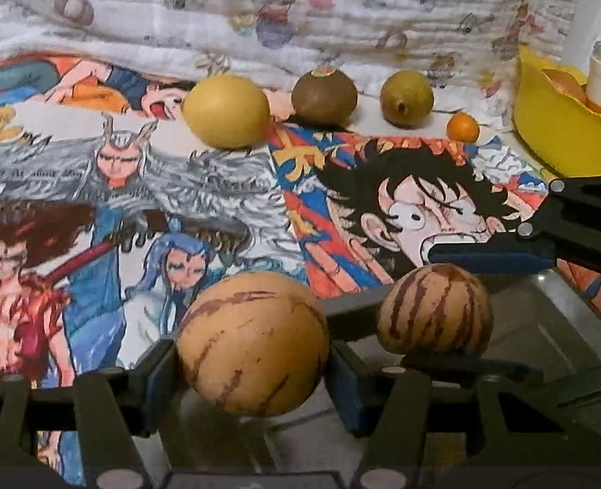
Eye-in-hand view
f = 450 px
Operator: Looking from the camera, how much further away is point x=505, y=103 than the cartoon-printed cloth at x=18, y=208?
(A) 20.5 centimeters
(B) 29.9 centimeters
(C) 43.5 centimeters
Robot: (B) 29.9 centimeters
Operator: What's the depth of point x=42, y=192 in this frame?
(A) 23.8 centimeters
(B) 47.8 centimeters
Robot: (A) 23.8 centimeters
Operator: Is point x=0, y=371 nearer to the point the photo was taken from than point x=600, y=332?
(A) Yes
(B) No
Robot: (A) Yes
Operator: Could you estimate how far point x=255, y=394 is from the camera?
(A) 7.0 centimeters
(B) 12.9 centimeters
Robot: (B) 12.9 centimeters
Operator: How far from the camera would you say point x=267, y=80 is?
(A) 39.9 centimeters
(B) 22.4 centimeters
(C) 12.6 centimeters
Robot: (A) 39.9 centimeters
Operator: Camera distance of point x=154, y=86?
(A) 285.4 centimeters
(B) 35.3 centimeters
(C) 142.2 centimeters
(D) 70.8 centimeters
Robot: (B) 35.3 centimeters
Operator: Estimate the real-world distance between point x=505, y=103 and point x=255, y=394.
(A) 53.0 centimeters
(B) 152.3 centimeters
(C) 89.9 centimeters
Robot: (A) 53.0 centimeters
